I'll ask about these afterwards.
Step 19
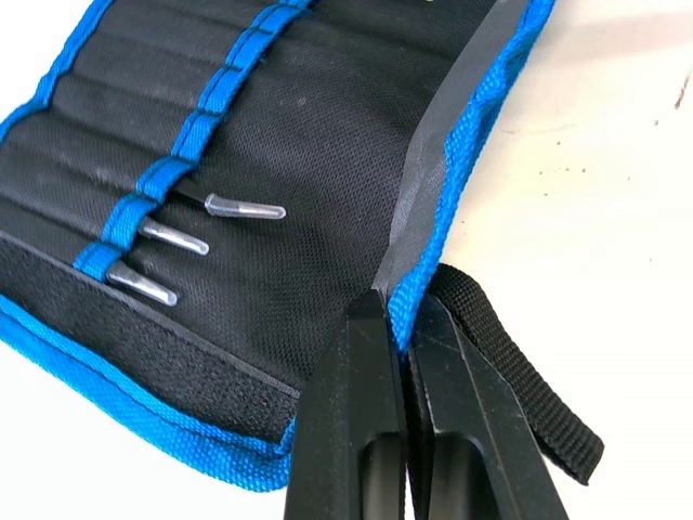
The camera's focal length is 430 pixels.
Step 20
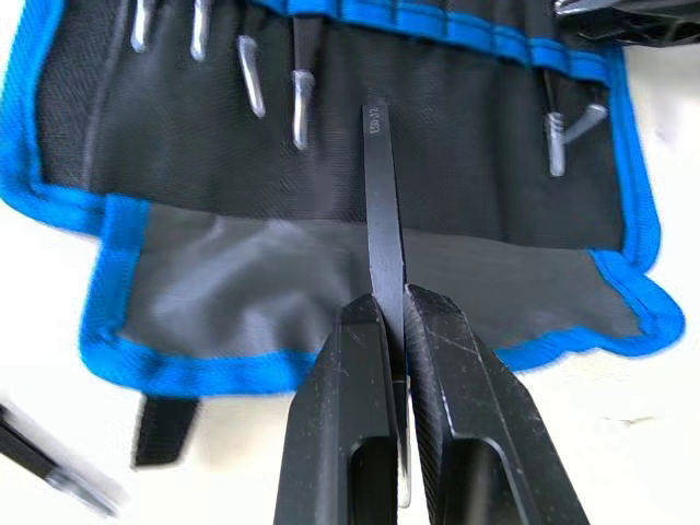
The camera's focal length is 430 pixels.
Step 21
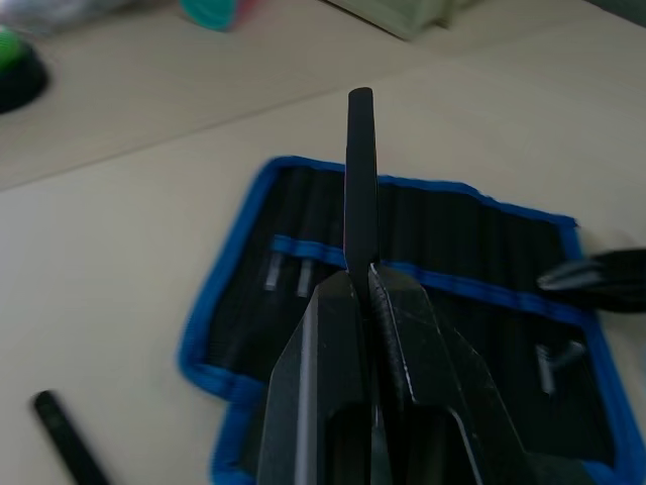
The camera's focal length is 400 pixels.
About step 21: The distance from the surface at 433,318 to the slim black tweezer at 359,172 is 2.3 in.
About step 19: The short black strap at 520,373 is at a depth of 3.7 in.
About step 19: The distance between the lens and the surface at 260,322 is 4.3 in.
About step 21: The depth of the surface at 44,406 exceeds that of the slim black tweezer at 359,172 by 1.8 in.
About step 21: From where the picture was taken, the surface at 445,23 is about 16.8 in away.
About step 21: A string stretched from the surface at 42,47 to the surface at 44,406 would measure 11.5 in.
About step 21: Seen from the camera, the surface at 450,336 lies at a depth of 2.7 in.
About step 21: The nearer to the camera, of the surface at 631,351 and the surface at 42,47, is the surface at 631,351.
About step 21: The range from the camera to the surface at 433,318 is 2.7 in.
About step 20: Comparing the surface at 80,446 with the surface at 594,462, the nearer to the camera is the surface at 80,446.
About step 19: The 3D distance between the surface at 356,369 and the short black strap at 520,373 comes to 1.9 in.
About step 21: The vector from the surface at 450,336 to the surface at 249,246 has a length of 6.4 in.
